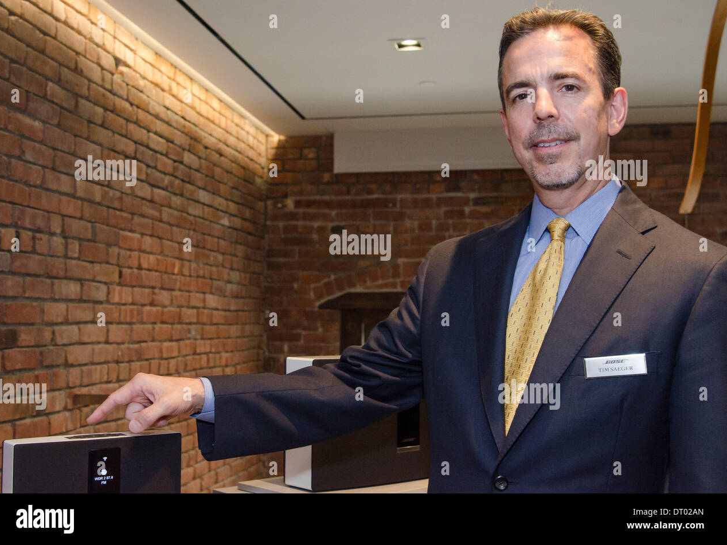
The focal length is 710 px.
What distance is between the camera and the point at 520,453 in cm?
113

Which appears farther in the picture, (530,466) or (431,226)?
(431,226)

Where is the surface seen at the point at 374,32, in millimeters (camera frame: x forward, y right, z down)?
(3451, 54, -1162)

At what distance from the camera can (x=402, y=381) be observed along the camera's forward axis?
1398mm

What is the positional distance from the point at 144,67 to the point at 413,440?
258 centimetres

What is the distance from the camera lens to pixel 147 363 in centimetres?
373

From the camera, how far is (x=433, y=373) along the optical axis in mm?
1306

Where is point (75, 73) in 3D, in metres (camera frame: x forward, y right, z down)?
(3.12, -1.27, -0.88)

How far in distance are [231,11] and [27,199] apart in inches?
48.3

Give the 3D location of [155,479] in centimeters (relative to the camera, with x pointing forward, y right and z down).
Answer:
(115, -34, 34)

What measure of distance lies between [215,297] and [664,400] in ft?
12.5

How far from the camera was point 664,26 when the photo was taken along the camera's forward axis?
11.1 feet

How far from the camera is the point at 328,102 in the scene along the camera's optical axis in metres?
4.60

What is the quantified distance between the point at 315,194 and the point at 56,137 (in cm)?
264

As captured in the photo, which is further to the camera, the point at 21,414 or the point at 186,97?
the point at 186,97

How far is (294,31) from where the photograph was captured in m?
3.42

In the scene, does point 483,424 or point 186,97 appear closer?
point 483,424

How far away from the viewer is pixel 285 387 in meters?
1.27

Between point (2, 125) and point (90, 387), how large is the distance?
3.96ft

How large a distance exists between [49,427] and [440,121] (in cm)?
327

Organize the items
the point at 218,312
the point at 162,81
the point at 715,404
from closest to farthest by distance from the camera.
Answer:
the point at 715,404
the point at 162,81
the point at 218,312

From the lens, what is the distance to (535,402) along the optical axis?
1.12 metres

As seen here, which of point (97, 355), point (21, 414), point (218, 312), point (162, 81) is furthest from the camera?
point (218, 312)
